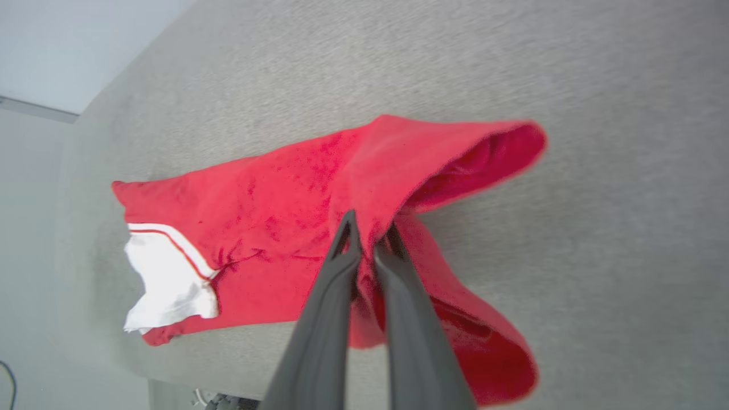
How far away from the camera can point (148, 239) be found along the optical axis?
12.30 inches

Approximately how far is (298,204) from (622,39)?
24.1 cm

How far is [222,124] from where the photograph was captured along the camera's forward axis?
29.2cm

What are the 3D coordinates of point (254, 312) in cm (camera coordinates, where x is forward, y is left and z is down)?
(26.1, 10.2, 10.5)

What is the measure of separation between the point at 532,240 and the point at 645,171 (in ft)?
0.22

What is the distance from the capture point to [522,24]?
175mm

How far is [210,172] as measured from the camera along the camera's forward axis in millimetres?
287

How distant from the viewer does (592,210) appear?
154 millimetres

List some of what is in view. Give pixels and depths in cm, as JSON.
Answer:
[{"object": "garment", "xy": [274, 227], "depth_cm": 24.5}]

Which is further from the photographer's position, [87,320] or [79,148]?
[79,148]

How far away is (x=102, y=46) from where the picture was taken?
1.906 feet

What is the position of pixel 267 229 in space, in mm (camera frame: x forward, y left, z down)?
(247, 85, 25)

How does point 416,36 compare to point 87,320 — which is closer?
point 416,36

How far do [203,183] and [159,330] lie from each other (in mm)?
186

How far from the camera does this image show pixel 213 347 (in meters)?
0.29

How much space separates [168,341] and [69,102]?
0.86 m

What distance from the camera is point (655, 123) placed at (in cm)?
14.3

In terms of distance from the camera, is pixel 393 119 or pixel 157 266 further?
pixel 157 266
